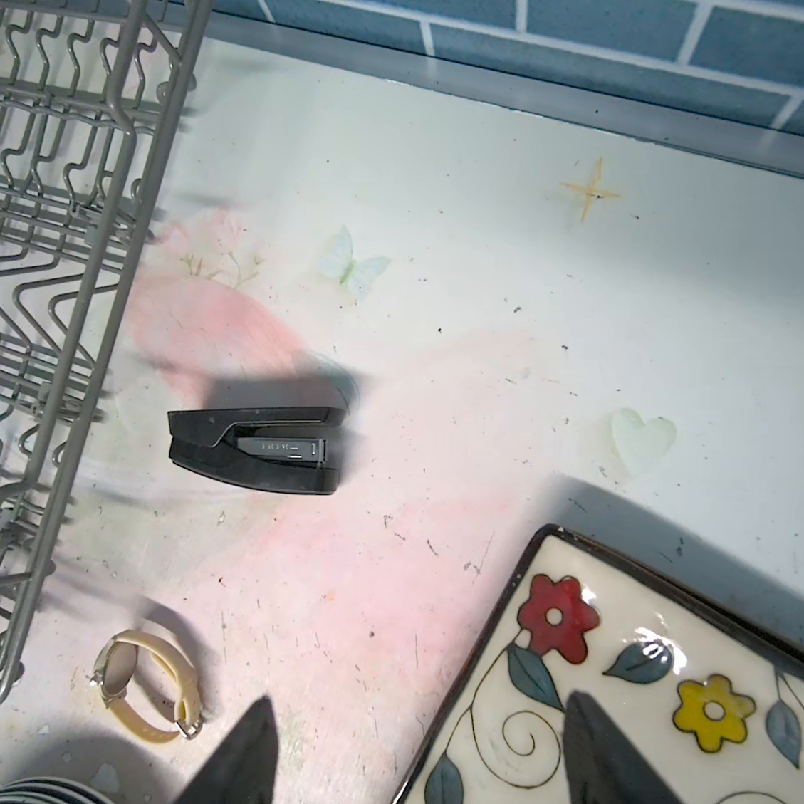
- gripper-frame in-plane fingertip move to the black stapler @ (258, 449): 3.5 inches to the left / 1.6 inches down
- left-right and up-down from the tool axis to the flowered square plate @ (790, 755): 6.8 inches to the right / 5.1 inches down
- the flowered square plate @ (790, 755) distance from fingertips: 9.0 inches
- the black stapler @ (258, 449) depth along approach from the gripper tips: 7.3 inches
